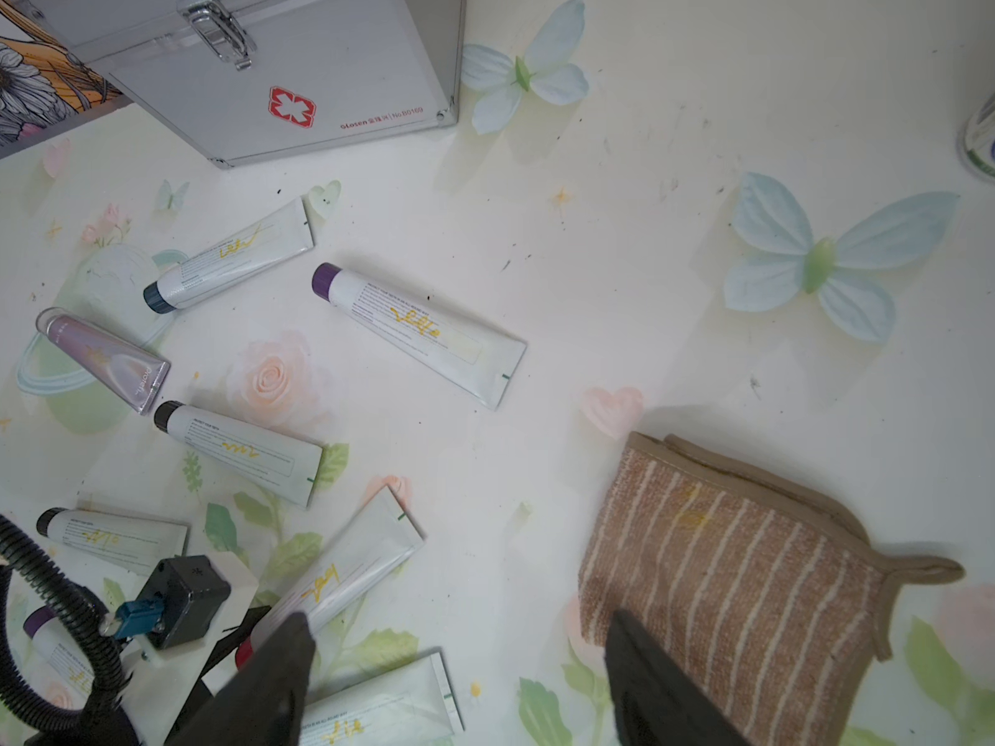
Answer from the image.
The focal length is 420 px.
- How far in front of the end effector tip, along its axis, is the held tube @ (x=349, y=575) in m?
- Looks like 0.162 meters.
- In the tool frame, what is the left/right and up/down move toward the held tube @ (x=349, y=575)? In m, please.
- The gripper should go 0.086 meters to the left and 0.178 meters down.
